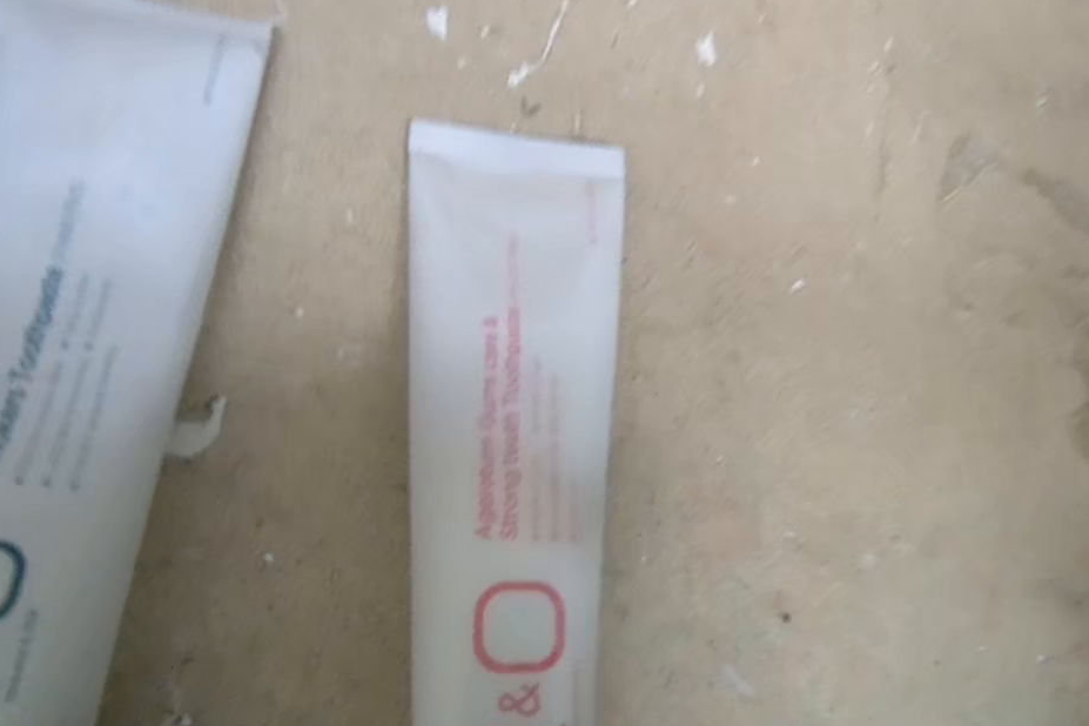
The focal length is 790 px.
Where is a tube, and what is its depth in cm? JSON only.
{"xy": [515, 207], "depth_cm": 17.4}
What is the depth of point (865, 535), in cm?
19.1
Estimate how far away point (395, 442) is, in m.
0.16
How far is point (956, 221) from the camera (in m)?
0.23
